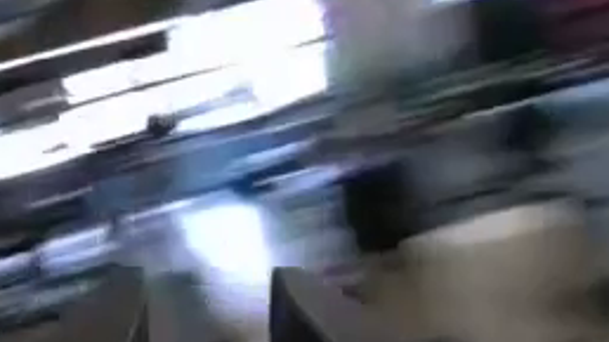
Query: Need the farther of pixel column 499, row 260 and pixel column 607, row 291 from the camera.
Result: pixel column 607, row 291
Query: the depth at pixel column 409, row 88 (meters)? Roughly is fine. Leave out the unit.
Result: 5.2
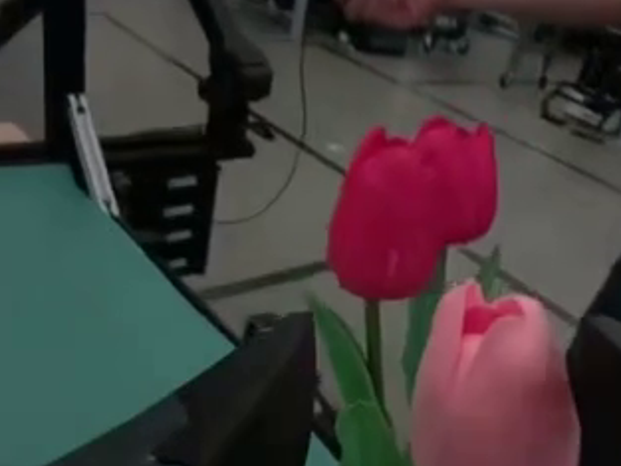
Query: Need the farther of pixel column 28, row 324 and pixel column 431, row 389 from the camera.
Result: pixel column 28, row 324
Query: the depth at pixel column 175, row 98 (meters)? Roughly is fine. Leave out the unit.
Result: 3.7
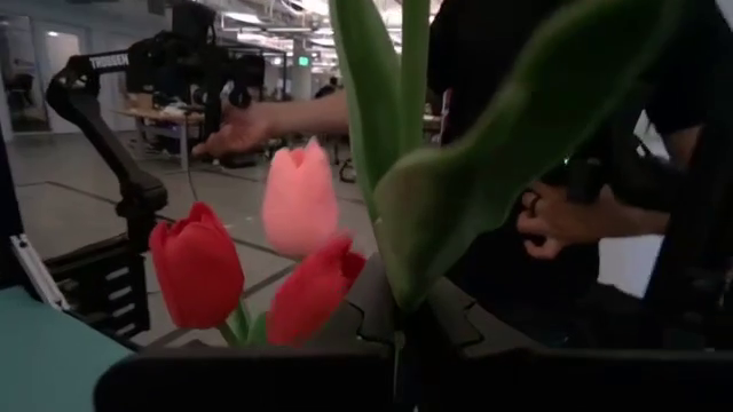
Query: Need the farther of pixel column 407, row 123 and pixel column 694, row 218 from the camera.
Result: pixel column 694, row 218
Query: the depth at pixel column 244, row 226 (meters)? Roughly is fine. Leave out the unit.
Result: 3.4
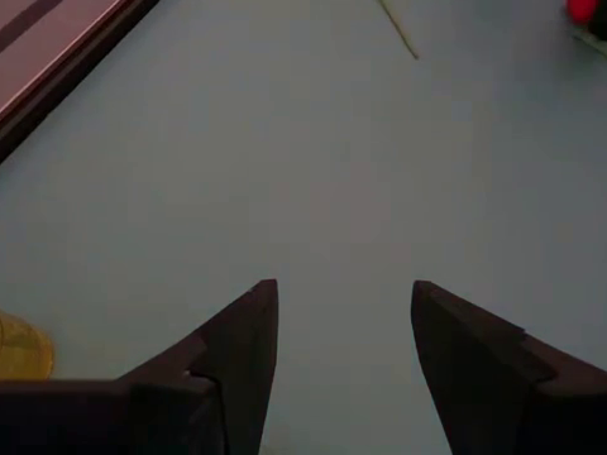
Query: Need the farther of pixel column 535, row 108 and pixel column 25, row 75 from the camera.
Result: pixel column 535, row 108
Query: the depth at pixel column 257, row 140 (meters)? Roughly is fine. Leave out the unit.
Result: 0.4
